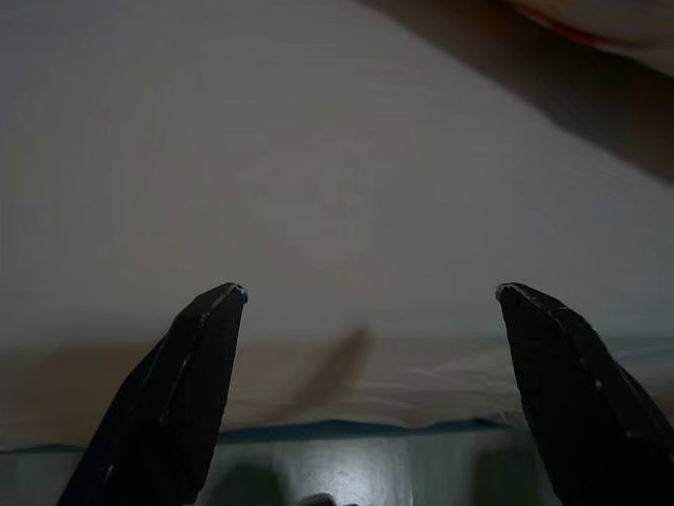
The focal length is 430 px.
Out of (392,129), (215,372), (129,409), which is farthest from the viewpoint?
(392,129)

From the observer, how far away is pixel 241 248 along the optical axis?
0.192 metres

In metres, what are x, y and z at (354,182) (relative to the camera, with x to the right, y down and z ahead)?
(0.007, -0.034, 0.217)

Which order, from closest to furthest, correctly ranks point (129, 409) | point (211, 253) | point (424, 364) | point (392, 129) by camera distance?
point (129, 409) < point (211, 253) < point (424, 364) < point (392, 129)

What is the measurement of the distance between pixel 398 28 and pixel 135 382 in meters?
0.278

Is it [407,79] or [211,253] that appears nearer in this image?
[211,253]

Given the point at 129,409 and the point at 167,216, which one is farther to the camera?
the point at 167,216

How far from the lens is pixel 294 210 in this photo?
0.205m

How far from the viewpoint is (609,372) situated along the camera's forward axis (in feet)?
0.237

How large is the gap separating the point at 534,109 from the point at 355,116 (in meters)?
0.114

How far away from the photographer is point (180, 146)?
0.215 m

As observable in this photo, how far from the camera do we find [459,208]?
222mm

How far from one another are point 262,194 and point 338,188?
37 mm

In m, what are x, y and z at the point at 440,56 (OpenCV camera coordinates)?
(0.064, -0.125, 0.275)

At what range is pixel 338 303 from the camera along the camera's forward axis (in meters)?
0.195

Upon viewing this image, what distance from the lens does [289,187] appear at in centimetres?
21.0

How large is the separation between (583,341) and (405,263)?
0.128 m

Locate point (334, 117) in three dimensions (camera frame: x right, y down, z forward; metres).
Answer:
(-0.003, -0.074, 0.237)

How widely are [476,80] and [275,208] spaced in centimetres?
15.8

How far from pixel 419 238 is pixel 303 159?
2.79 inches

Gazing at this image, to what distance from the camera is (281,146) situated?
222 mm

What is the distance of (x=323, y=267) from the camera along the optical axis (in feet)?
0.642

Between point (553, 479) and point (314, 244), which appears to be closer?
point (553, 479)
